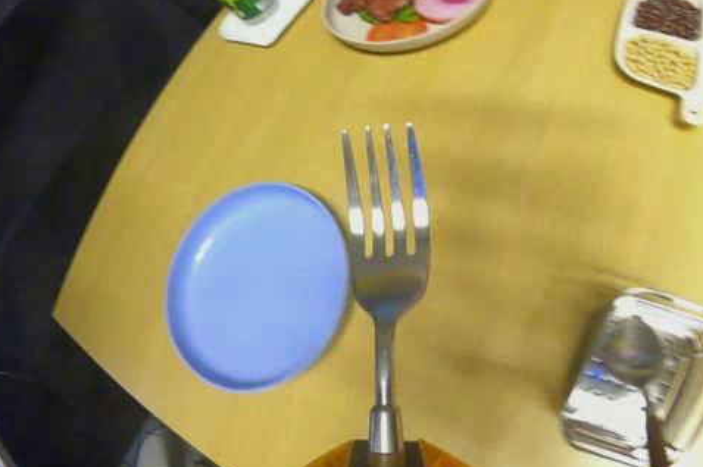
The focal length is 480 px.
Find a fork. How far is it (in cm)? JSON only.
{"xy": [383, 275], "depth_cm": 16.2}
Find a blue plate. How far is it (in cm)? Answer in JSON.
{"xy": [258, 268], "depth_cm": 43.1}
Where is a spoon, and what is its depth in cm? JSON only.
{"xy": [631, 360], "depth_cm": 26.1}
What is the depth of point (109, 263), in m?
0.526
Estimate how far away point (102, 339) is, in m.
0.495
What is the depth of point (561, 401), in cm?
30.4
